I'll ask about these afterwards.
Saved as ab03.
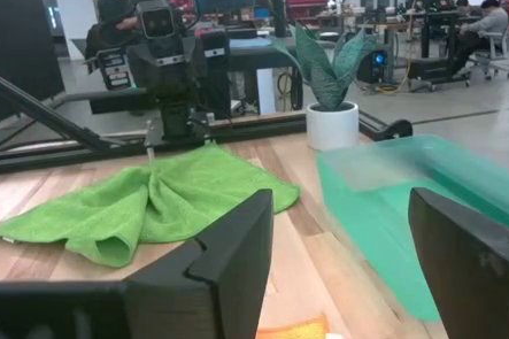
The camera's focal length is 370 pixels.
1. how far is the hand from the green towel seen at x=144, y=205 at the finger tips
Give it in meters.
0.437
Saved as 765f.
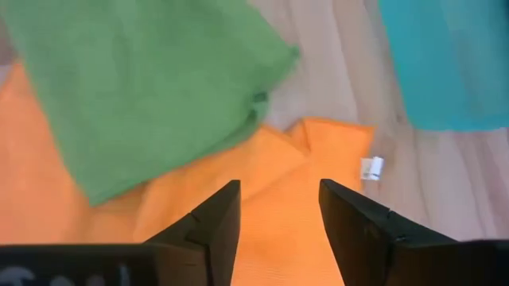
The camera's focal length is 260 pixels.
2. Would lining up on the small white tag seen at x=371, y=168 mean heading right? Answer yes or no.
Yes
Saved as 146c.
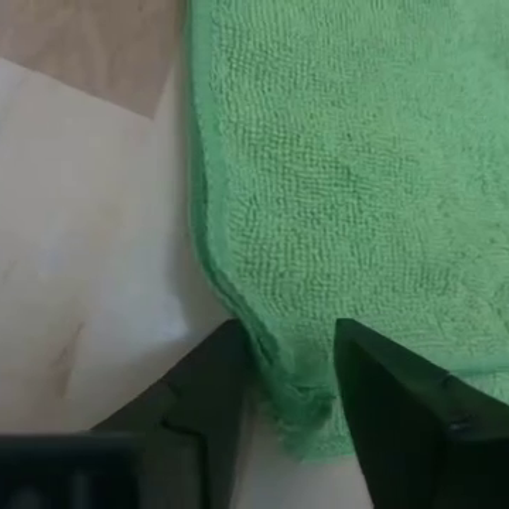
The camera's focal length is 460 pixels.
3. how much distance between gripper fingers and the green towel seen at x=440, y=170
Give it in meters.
0.078
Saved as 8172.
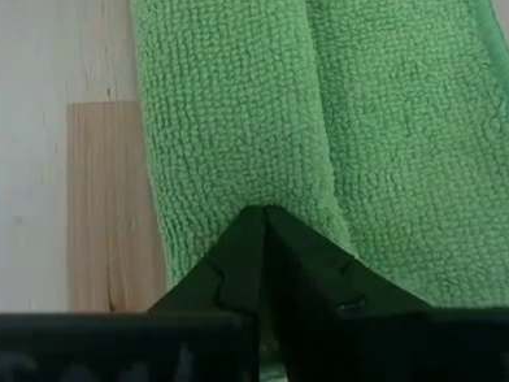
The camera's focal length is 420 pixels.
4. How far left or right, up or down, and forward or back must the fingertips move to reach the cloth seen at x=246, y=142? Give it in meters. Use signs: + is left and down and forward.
0.005, -0.022, -0.001
